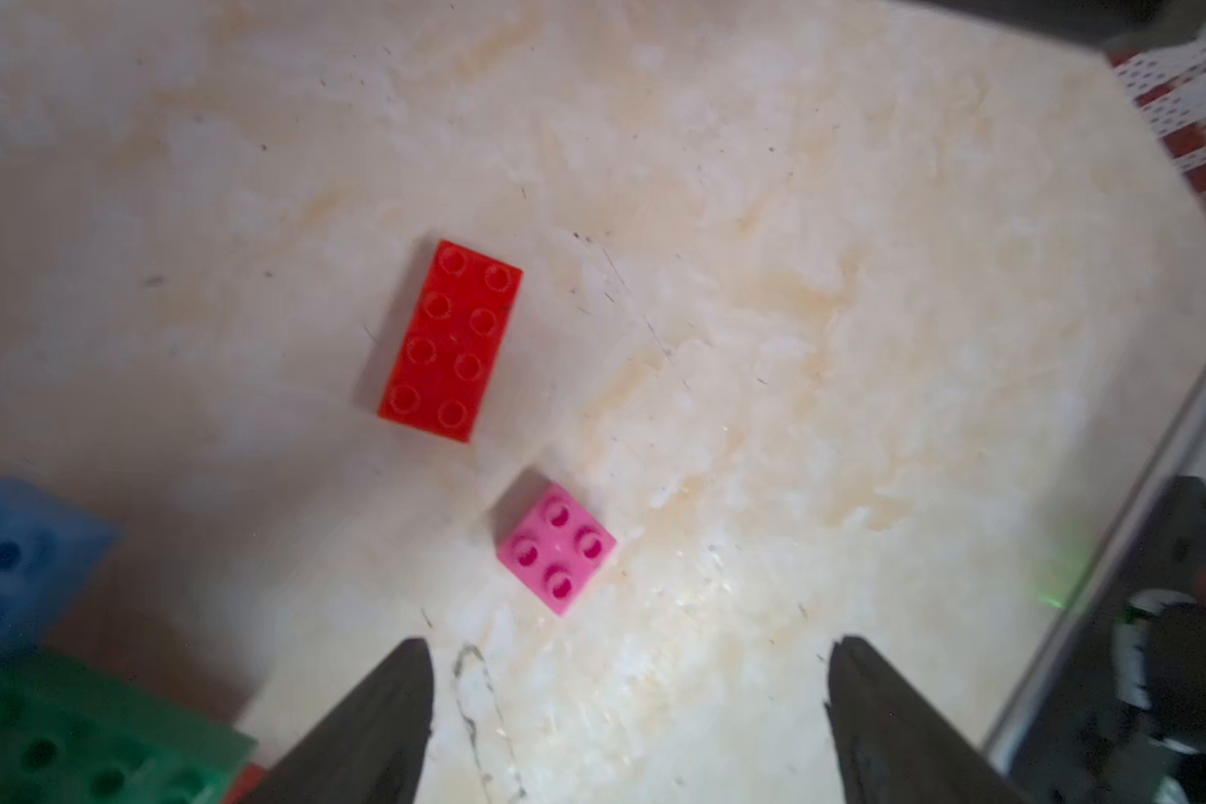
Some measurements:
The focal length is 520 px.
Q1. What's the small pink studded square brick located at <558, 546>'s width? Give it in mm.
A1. It's about 33 millimetres across.

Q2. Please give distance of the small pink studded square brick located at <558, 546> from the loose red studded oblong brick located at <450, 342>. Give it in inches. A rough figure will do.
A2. Estimated: 3 inches.

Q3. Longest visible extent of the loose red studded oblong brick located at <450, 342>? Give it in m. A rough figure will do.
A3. I make the loose red studded oblong brick located at <450, 342> about 0.06 metres.

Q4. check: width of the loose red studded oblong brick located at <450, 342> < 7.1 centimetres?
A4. Yes.

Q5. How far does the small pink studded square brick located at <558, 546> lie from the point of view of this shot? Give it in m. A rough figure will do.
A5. 0.18 metres or so.

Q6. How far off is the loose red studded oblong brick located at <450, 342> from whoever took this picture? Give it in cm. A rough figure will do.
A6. 19 centimetres, roughly.

